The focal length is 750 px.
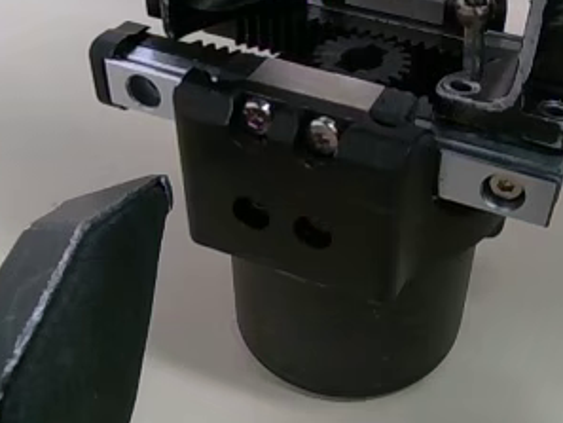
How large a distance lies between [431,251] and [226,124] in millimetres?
37

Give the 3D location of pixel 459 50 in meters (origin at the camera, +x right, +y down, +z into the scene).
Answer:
(0.030, -0.027, 0.120)

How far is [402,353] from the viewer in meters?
0.14

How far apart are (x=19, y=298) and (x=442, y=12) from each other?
0.275 feet

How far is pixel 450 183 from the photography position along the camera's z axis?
0.10 m

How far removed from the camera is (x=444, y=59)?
120mm

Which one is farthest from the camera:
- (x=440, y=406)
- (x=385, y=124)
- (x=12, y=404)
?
(x=440, y=406)

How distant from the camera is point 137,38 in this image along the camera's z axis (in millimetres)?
120

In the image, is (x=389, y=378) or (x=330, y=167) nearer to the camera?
(x=330, y=167)

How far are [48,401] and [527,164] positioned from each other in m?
0.06

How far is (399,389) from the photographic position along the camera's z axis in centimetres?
14.0

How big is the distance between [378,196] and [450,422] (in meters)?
0.06

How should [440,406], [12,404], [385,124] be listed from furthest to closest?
[440,406] → [385,124] → [12,404]

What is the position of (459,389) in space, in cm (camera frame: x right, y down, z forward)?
(3.3, 3.3, 13.9)

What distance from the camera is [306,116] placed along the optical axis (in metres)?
0.10

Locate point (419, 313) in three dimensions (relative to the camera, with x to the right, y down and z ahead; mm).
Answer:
(24, 18, 130)

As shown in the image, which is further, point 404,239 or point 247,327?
point 247,327

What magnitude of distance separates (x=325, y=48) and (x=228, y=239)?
36 mm

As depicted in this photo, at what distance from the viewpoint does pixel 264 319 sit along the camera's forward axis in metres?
0.14

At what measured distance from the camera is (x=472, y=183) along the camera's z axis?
101mm

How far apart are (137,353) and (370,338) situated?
49 mm

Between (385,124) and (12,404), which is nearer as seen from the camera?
(12,404)

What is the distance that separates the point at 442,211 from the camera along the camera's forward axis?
0.11 metres
